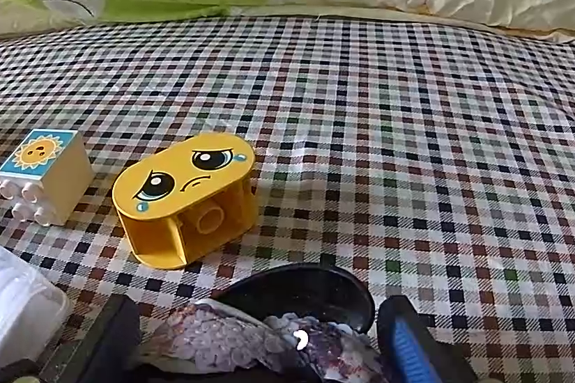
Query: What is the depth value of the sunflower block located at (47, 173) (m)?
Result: About 0.179m.
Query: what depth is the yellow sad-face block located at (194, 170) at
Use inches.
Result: Estimated at 6.8in.
